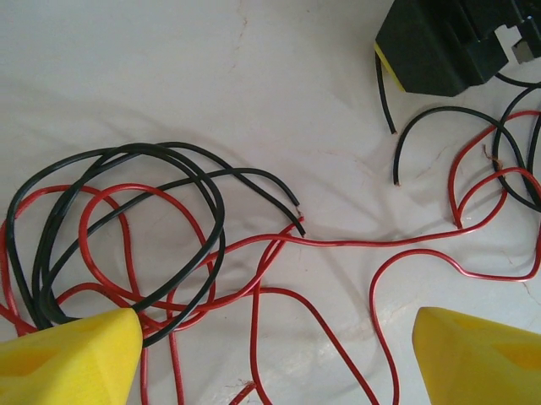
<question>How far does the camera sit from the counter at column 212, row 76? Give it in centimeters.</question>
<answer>Depth: 19.7 centimeters.</answer>
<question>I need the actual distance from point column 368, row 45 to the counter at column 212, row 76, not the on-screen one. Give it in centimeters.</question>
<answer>10.9 centimeters or so.</answer>
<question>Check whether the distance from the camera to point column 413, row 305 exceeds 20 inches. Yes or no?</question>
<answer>No.</answer>
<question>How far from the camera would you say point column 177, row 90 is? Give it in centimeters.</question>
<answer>Looks like 19.2 centimeters.</answer>
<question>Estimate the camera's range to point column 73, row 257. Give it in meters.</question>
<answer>Roughly 0.170 meters from the viewpoint.</answer>
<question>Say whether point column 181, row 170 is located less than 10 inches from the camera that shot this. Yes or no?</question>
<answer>Yes.</answer>
